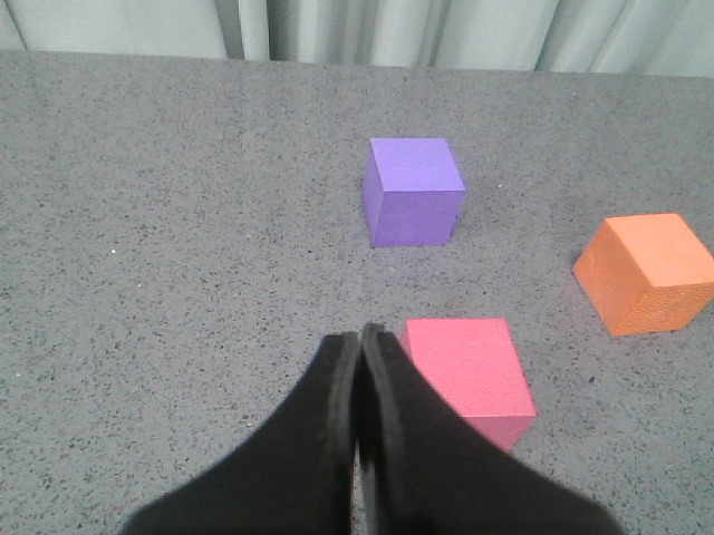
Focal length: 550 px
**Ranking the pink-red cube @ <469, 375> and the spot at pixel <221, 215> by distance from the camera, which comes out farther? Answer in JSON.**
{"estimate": "spot at pixel <221, 215>"}

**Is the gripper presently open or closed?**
Closed or nearly closed

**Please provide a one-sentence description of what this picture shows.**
A dark gripper is positioned above a speckled grey surface on which purple, orange and pinkish-red cubes rest, with a pale, pleated backdrop behind.

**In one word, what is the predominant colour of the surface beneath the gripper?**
Grey

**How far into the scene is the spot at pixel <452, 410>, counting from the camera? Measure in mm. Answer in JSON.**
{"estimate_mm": 85}

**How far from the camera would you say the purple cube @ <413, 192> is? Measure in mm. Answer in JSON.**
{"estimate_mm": 387}

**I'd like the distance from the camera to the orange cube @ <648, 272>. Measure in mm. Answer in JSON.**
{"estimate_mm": 354}

